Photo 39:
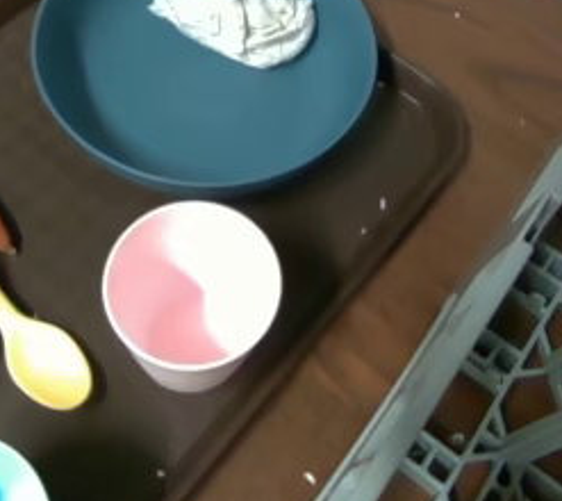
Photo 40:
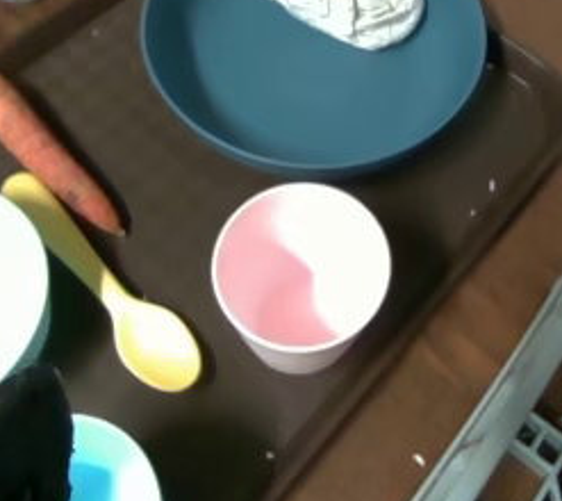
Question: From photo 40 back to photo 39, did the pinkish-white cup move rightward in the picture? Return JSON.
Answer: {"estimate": "no"}

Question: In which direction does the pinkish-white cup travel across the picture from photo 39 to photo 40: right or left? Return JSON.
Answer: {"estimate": "right"}

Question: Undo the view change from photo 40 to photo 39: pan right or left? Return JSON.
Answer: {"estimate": "left"}

